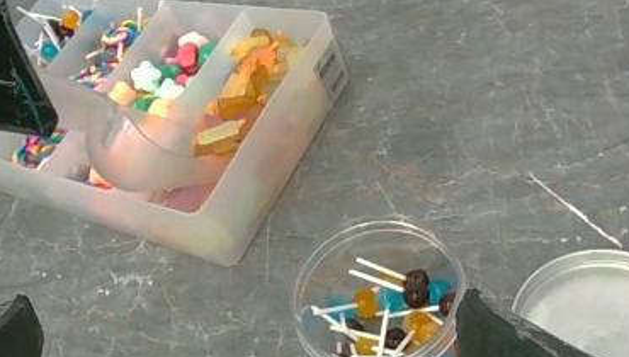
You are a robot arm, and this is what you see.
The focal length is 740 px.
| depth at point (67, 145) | 19.7 inches |
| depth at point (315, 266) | 17.0 inches |
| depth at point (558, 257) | 15.5 inches |
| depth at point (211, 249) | 17.4 inches |
